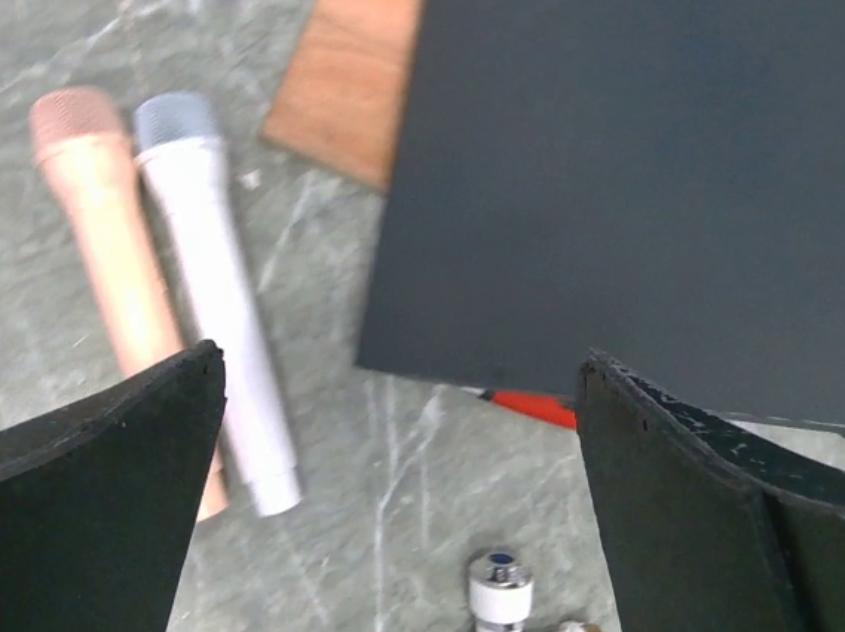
To center on the tan microphone at pixel (83, 159), the arm must translate left.
Along the tool axis, the tan microphone at pixel (83, 159) sits beyond the tool tip by 165 mm.
With respect to the gripper tips, the lateral displacement of the white microphone at pixel (175, 131) is 126 mm left.
